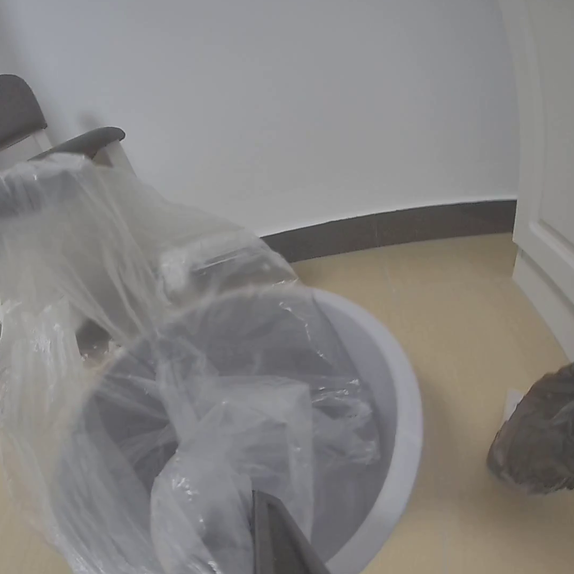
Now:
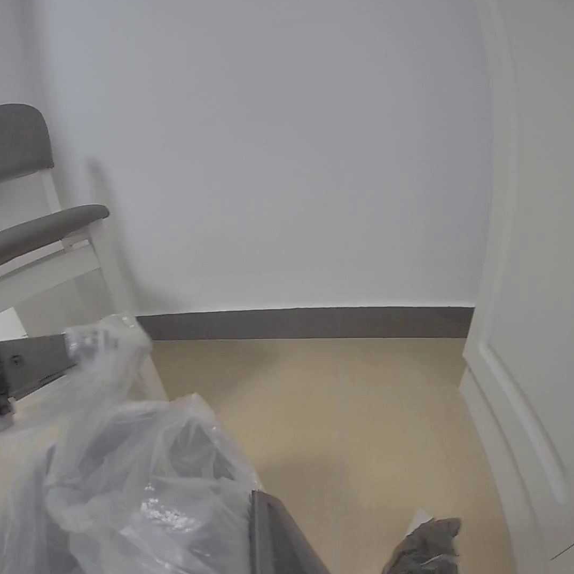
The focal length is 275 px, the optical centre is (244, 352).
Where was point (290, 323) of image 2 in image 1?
[325, 239]
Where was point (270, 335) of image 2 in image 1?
[306, 255]
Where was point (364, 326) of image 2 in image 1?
[404, 230]
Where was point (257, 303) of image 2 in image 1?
[288, 222]
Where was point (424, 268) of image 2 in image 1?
[455, 161]
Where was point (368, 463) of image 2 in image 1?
[443, 356]
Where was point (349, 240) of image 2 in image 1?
[375, 139]
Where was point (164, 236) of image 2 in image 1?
[177, 171]
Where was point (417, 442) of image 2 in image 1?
[486, 331]
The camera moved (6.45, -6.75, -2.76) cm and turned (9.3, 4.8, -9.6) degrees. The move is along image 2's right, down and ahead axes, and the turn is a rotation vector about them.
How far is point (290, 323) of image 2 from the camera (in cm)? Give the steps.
In image 1: (325, 239)
Lens distortion: too large to triangulate
Depth: about 75.7 cm
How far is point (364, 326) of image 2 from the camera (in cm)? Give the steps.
In image 1: (404, 230)
Lens distortion: too large to triangulate
Depth: about 70.0 cm
